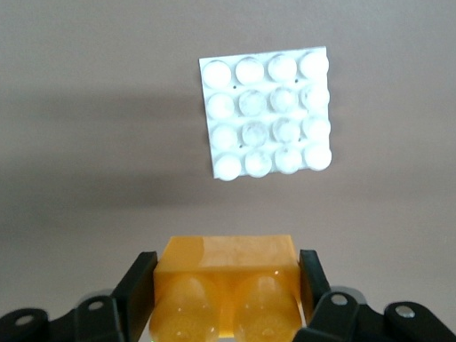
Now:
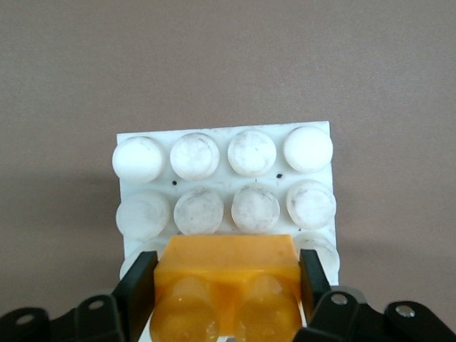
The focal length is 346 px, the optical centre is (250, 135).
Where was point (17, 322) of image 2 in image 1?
on the gripper
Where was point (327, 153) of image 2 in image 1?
[325, 67]
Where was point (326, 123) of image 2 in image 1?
[323, 47]
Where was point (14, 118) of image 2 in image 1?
[131, 51]
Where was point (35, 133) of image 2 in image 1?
[145, 60]
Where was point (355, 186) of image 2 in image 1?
[340, 85]
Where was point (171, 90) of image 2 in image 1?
[229, 29]
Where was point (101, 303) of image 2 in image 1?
on the gripper
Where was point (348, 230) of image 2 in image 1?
[335, 111]
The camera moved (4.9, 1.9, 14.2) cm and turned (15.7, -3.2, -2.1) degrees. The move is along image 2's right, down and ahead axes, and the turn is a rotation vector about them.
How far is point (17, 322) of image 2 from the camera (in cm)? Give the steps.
Match in image 1: it moves with the camera, so can't triangulate
Depth by eye ≈ 10.0 cm
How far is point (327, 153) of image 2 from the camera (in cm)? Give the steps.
Match in image 1: (325, 67)
Lens distortion: small
Without the rotation = (325, 67) rotated by (-15.7, 3.2, 2.1) degrees = (345, 166)
Parallax in x = 345 − 327 = 18 px
Pixels from centre = 345 − 250 = 95 px
Depth = (focal length × move right − pixels from centre × move ahead) ÷ parallax = (346 × 4.9 − 95 × 14.2) ÷ 18 = (1695.4 − 1349) ÷ 18 = 346.4 ÷ 18 = 19.2 cm
